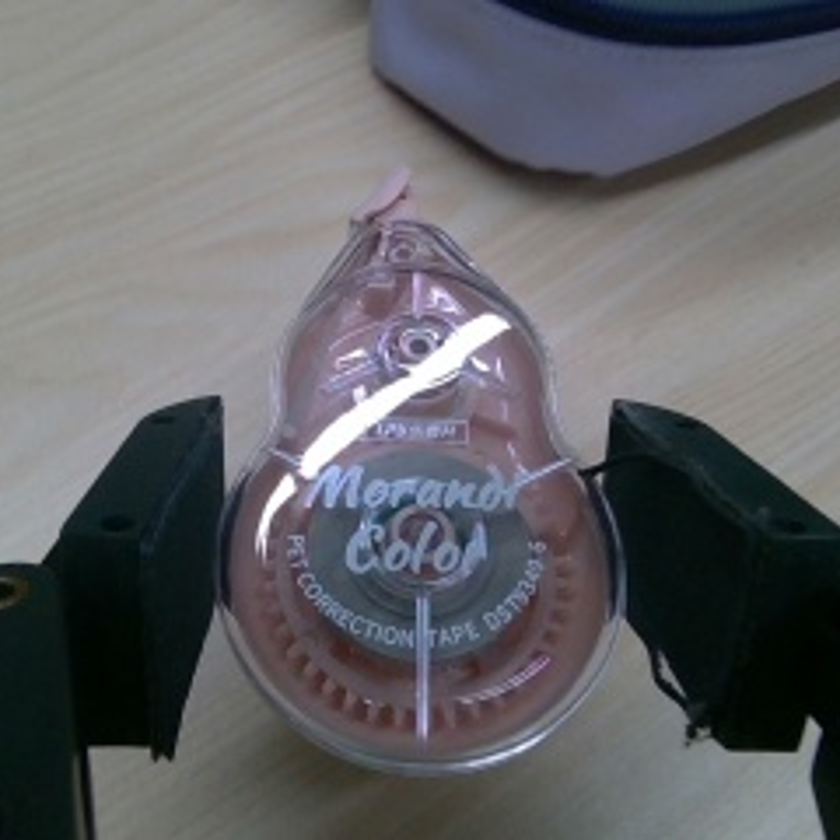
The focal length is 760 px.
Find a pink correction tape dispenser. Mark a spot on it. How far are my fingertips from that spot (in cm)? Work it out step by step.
Where the fingertips would meet: at (418, 470), depth ≈ 11.4 cm
Pink correction tape dispenser: at (421, 561), depth ≈ 7.8 cm
Forward = object depth - fingertip depth = 7.8 - 11.4 = -3.6 cm
Right of the fingertips ≈ -0.3 cm
Down from the fingertips ≈ 0.7 cm
Straight-line distance = √(forward² + right² + down²) = √((-3.6)² + (-0.3)² + 0.7²) = 3.7 cm
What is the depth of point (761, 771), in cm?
12.3
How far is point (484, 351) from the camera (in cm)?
9.1
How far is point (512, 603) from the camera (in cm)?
7.8
